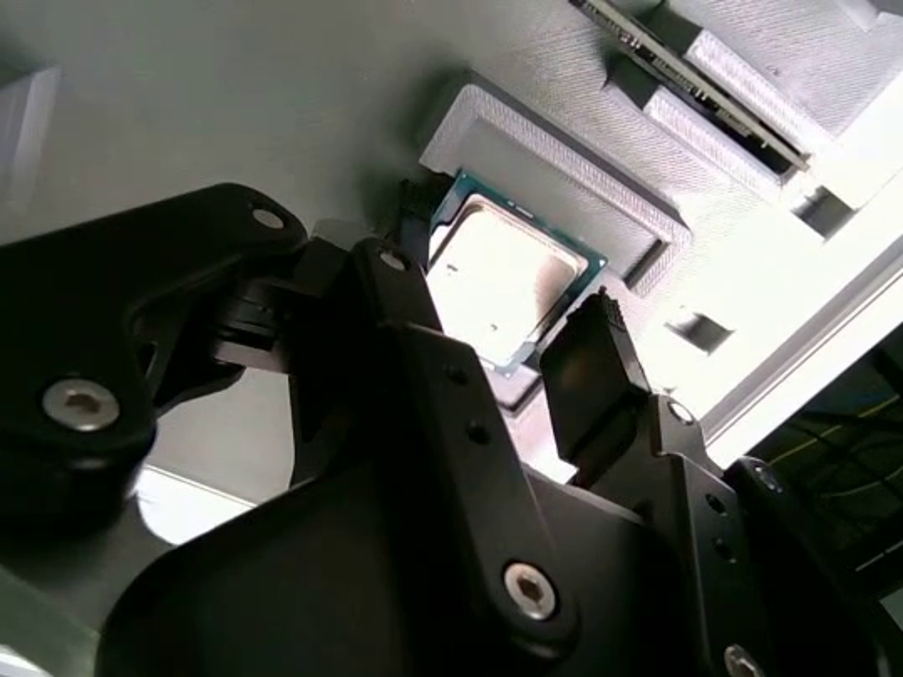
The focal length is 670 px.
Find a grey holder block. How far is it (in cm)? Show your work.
Pixel: (491, 138)
Edges: (543, 217), (585, 146)
Span in pixels = sqrt((585 - 543)**2 + (217 - 146)**2) = 82 px
Real span ~ 1.6 cm
Distance = focal length * real span / span in pixels = 670 * 1.6 / 82 = 13.1 cm
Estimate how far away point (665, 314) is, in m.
0.17
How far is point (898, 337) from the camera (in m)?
1.12
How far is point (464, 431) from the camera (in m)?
0.09
